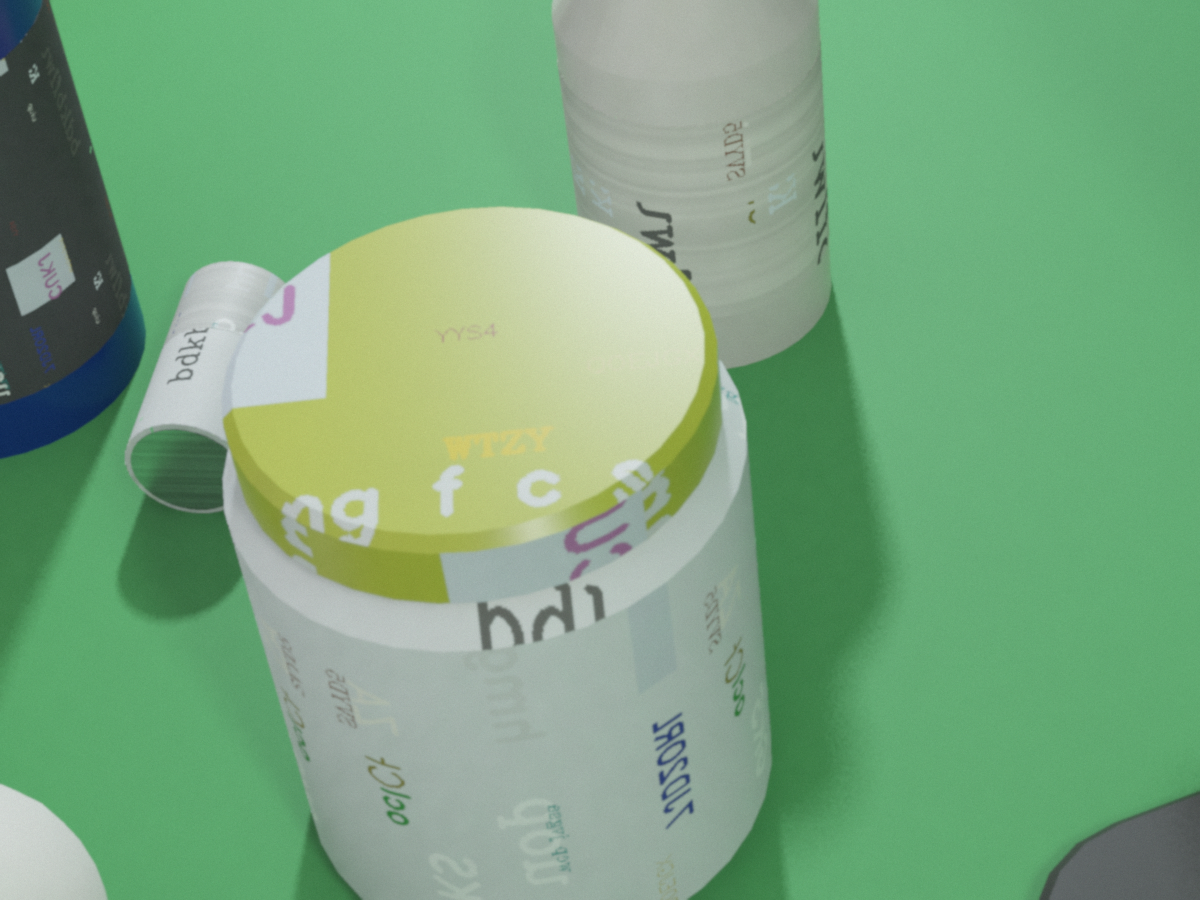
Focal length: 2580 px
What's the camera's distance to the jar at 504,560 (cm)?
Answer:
Roughly 37.8 centimeters from the viewpoint.
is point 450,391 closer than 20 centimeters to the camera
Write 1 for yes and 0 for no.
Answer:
0
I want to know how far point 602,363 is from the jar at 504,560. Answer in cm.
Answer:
About 3.9 centimeters.
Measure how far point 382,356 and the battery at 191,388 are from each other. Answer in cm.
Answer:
I'd say 12.7 centimeters.
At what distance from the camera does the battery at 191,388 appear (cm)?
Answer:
About 52.2 centimeters from the camera.
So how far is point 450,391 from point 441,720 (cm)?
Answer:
approx 5.1 centimeters
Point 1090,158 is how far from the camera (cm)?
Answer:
Around 58.6 centimeters.
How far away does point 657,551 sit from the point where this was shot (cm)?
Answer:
About 39.2 centimeters.
